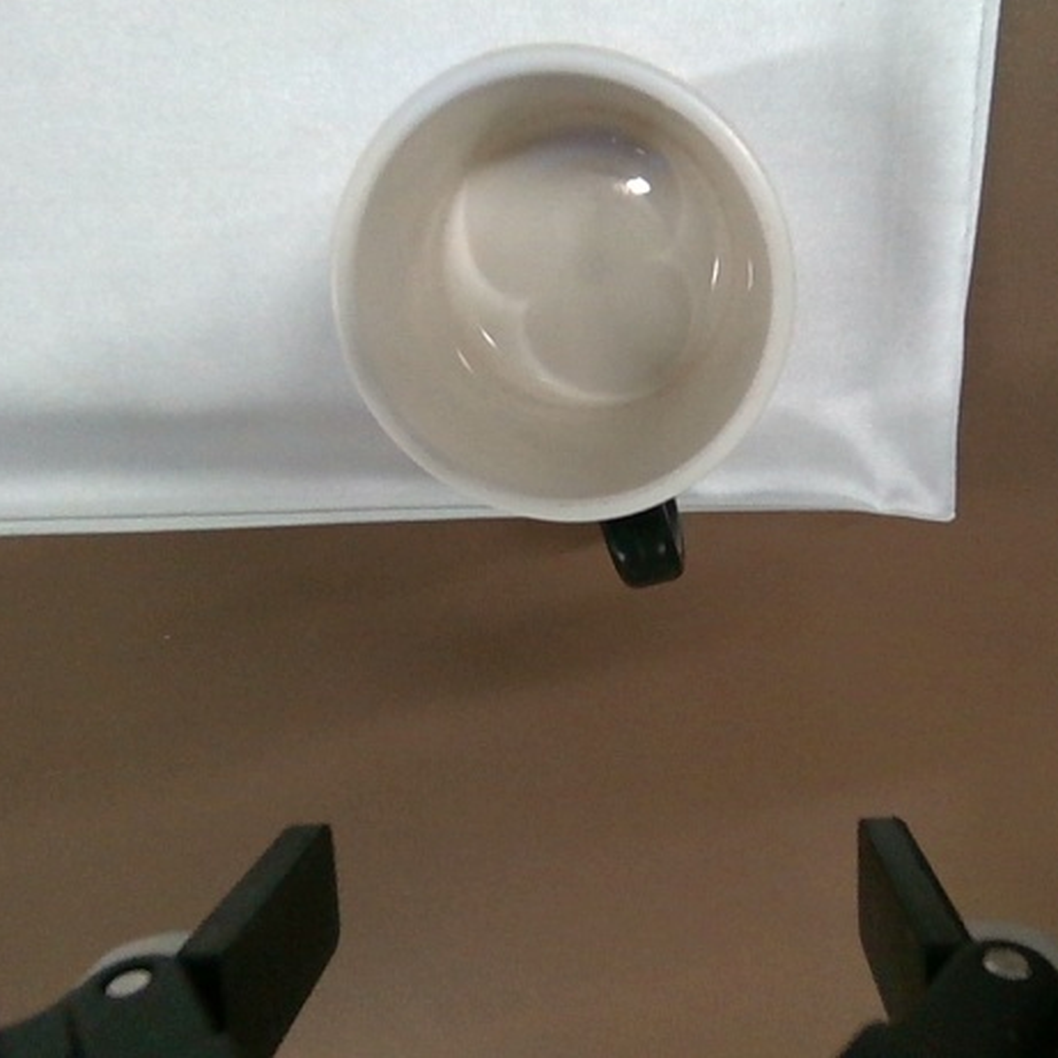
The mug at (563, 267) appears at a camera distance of 25.5 cm.
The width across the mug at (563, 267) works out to 10.3 cm.
